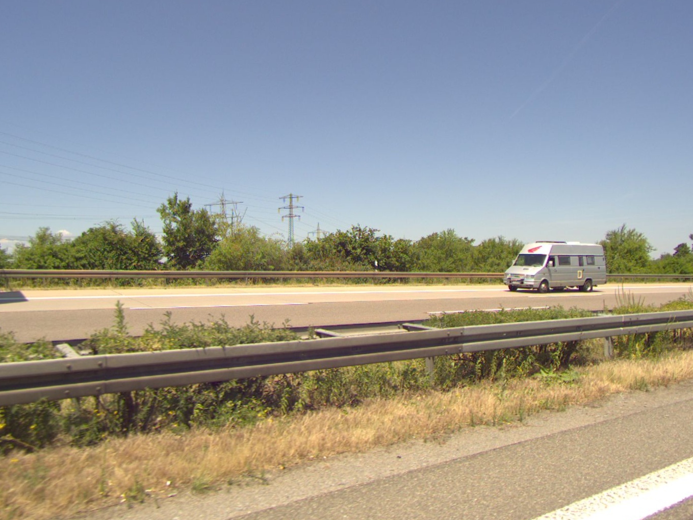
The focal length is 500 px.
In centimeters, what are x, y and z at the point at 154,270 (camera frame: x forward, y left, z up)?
(2158, 853, -46)

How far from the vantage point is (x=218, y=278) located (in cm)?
2608

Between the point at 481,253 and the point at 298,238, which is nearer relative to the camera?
the point at 298,238

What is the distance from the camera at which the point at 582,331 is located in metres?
7.66

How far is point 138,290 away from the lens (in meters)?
18.0

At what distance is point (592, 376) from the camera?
6.45 metres

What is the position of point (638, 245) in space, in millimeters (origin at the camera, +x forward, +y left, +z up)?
(54062, -29345, 1395)

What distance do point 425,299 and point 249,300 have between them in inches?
258

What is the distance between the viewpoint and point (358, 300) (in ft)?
55.9

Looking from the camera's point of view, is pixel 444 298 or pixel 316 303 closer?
pixel 316 303

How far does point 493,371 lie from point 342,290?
584 inches

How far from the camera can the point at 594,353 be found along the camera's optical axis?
805cm

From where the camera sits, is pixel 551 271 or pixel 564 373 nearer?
pixel 564 373

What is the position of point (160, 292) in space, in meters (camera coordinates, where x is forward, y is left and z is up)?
(17.58, 6.72, -1.12)

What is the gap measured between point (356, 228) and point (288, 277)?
738cm

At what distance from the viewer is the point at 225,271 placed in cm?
2360

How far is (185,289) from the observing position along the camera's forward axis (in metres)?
18.9

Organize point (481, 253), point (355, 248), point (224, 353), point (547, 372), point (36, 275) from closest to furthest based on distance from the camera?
point (224, 353) < point (547, 372) < point (36, 275) < point (355, 248) < point (481, 253)

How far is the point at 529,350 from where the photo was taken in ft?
23.9

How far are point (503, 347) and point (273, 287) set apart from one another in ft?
50.3

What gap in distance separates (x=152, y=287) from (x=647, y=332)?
54.3 ft

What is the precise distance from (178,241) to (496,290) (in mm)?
16074

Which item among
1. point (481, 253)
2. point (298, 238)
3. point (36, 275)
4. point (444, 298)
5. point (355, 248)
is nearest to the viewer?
point (444, 298)
